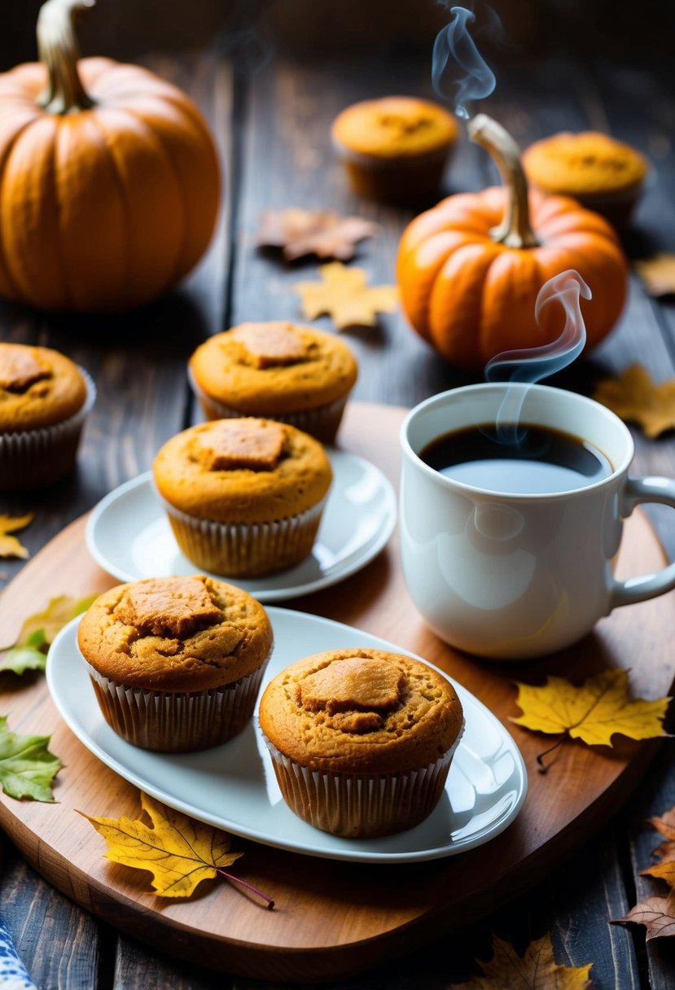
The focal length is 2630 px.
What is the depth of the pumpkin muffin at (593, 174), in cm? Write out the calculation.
Edge pixels: (527, 148), (636, 204)
Actual size ≈ 6.3 cm
Size in pixels = √((636 − 527)² + (204 − 148)²) = 123 px
Distance from the camera = focal length × actual size ÷ size in pixels = 2630 × 6.3 ÷ 123 = 134.7 cm
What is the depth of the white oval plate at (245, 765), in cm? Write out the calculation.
Edge pixels: (48, 653), (526, 798)
Actual size ≈ 18.8 cm
Size in pixels = √((526 − 48)² + (798 − 653)²) = 500 px
Distance from the camera = focal length × actual size ÷ size in pixels = 2630 × 18.8 ÷ 500 = 98.9 cm
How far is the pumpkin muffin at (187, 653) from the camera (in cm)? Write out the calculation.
Edge pixels: (78, 647), (272, 647)
Actual size ≈ 7.4 cm
Size in pixels = 272 − 78 = 194 px
Distance from the camera = focal length × actual size ÷ size in pixels = 2630 × 7.4 ÷ 194 = 100.3 cm
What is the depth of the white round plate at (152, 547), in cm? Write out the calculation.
Edge pixels: (87, 549), (397, 512)
Actual size ≈ 13.1 cm
Size in pixels = √((397 − 87)² + (549 − 512)²) = 312 px
Distance from the camera = focal length × actual size ÷ size in pixels = 2630 × 13.1 ÷ 312 = 110.4 cm
